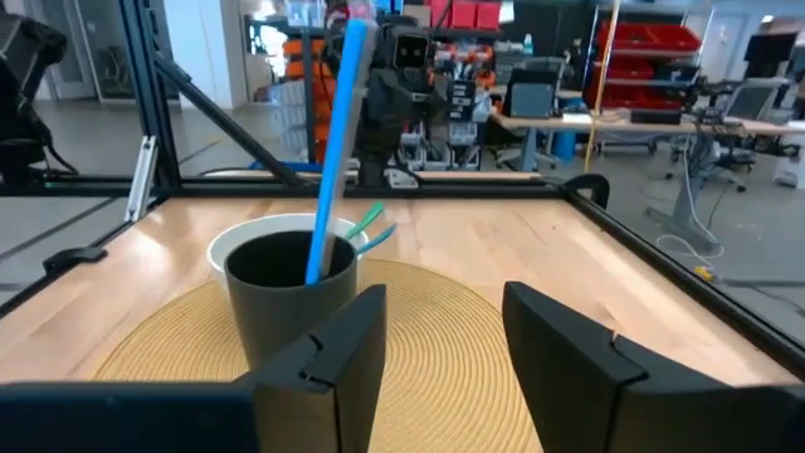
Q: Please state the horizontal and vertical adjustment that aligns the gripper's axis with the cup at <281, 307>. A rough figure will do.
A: 7 cm to the left, 5 cm down
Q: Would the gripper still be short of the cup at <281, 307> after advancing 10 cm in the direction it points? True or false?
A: false
